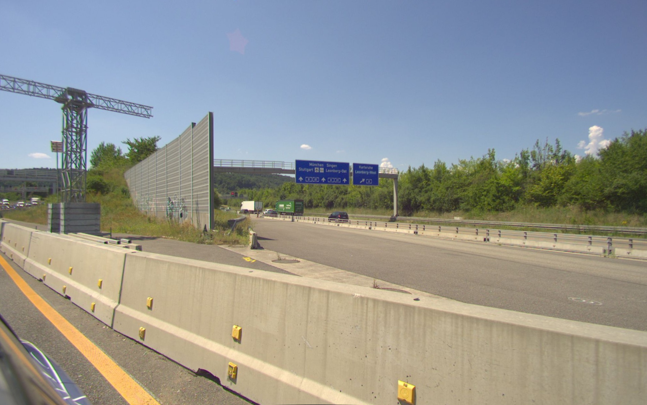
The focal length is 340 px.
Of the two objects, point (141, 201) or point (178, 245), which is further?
point (141, 201)

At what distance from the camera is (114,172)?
46.9 metres

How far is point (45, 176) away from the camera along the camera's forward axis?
6254 centimetres

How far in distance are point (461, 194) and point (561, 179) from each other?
12.4m

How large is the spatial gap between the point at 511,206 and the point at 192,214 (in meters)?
39.3

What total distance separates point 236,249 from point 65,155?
10.3 m

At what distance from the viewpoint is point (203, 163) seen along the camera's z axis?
16.8 metres

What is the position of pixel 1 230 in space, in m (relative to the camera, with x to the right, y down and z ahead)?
(-11.68, 1.05, 12.37)

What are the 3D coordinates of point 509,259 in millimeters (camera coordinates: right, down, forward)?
(6361, 1881, 11191)

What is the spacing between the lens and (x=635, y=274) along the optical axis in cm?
882

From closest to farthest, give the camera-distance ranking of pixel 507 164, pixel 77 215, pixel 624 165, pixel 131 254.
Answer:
pixel 131 254 < pixel 77 215 < pixel 624 165 < pixel 507 164

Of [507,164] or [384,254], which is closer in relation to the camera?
[384,254]

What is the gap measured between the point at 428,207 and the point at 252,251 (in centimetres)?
4758

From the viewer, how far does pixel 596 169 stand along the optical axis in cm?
3449

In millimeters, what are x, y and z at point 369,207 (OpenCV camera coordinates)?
(10810, 1213, 71209)

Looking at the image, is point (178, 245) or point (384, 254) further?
point (178, 245)

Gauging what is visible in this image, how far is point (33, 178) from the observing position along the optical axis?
2399 inches

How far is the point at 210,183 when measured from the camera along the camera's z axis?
15855 millimetres

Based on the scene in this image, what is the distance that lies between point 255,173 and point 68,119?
32553 mm

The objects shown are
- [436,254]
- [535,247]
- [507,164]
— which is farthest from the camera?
[507,164]

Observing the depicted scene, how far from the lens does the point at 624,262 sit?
12025 mm

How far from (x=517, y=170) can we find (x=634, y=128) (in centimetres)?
1248

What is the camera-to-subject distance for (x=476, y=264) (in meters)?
9.61
